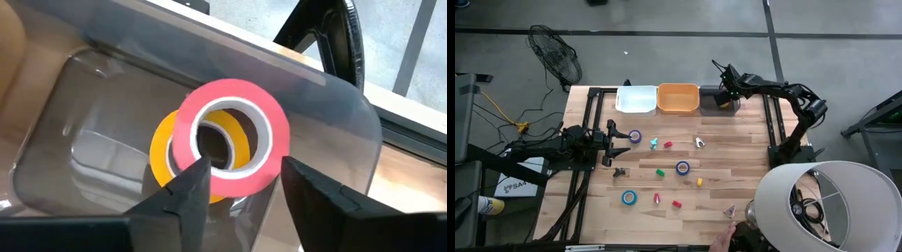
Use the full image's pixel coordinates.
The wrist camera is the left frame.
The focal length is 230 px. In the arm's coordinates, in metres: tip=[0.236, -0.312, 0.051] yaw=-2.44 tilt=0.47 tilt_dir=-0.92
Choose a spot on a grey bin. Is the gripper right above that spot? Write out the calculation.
Grey bin: pixel (92, 104)
Going straight down, the gripper lands at: (250, 164)
Error right in the picture ~ -0.108 m
Error up in the picture ~ 0.038 m
Picture right, in the arm's axes = (cos(yaw), sin(yaw)) = (cos(-2.44), sin(-2.44)) = (-0.764, -0.645)
Picture up, in the arm's axes = (-sin(yaw), cos(yaw)) = (0.645, -0.764)
Move = error right * picture right + error up * picture up = -0.108 * (-0.764, -0.645) + 0.038 * (0.645, -0.764) = (0.107, 0.041) m
New position = tip + move = (0.236, -0.312) + (0.107, 0.041) = (0.343, -0.271) m
Length of the move = sqrt(0.107**2 + 0.041**2) = 0.115 m
Lined up (within 0.02 m)? 0.115 >= 0.02, so no
